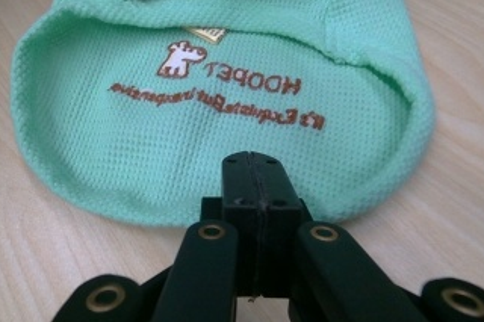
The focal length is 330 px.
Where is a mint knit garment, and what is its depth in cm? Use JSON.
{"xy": [141, 100], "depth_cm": 14.9}
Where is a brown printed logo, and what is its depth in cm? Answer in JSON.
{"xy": [186, 53], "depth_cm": 16.1}
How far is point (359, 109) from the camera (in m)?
0.138
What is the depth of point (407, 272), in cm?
11.1
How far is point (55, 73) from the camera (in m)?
0.158
